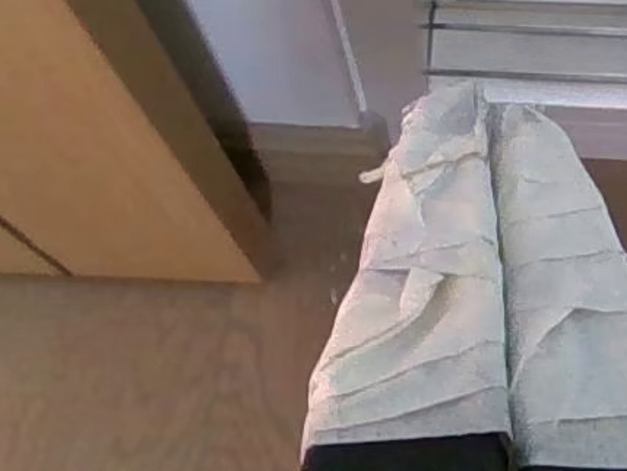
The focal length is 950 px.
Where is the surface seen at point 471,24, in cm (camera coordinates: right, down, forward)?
(12.2, -16.5, 72.0)

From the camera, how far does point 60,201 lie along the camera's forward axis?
1.974 ft

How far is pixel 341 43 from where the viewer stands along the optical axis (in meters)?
0.615

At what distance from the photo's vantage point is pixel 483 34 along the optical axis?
71.5 centimetres

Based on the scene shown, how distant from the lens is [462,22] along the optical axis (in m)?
0.722

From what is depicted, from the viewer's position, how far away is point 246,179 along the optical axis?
2.494 feet

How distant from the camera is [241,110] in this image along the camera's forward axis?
704mm

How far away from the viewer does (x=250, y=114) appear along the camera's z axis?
0.707 meters

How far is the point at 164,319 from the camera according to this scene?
2.440 feet

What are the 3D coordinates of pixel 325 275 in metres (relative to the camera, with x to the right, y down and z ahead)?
(0.009, 0.030, 0.736)

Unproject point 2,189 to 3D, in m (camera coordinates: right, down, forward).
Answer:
(-0.188, -0.029, 0.589)

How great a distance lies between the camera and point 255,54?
2.061 ft
